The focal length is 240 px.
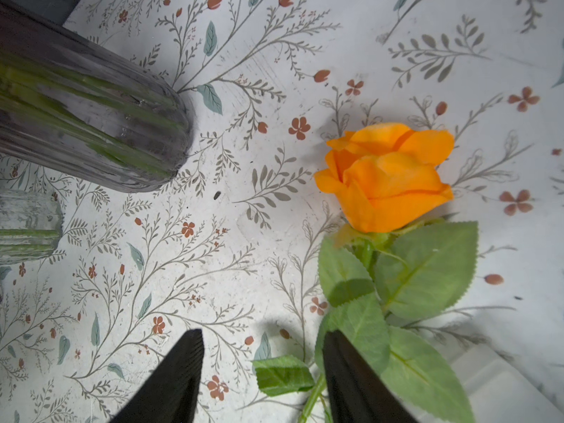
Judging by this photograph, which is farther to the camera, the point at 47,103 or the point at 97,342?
the point at 97,342

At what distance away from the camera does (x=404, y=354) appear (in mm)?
139

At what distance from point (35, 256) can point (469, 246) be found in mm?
420

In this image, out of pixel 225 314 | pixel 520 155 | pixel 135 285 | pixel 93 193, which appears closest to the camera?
pixel 520 155

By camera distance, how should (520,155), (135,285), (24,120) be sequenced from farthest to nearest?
(135,285) → (520,155) → (24,120)

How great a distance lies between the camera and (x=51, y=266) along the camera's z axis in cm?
28.1

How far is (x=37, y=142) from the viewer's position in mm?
136

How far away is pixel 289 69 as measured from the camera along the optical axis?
0.196 meters

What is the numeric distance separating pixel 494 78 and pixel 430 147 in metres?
0.072

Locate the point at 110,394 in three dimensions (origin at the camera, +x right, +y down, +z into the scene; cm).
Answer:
(-17.9, 17.8, 23.7)

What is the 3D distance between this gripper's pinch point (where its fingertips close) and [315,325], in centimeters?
9.2

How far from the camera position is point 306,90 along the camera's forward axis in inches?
7.50

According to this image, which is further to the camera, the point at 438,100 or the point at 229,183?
the point at 229,183

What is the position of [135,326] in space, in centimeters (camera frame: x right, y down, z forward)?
(-14.9, 10.9, 23.2)

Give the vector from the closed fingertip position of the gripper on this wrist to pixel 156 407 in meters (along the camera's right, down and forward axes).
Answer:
(-0.027, -0.007, -0.041)

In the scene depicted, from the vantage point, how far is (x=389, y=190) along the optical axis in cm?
12.6

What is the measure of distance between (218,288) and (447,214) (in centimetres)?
17.8

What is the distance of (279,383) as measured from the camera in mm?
158

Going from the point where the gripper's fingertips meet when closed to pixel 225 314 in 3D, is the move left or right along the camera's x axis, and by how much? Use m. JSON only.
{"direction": "left", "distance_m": 0.048}

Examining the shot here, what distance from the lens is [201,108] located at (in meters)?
0.222

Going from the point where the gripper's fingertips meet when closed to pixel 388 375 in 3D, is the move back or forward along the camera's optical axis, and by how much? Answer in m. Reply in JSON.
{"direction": "forward", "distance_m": 0.048}

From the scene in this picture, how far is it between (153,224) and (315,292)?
0.170m

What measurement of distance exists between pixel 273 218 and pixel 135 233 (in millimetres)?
155

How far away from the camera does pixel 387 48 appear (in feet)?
0.570

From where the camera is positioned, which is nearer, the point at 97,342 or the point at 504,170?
the point at 504,170

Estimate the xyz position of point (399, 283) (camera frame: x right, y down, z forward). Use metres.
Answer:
(0.069, 0.040, 0.147)
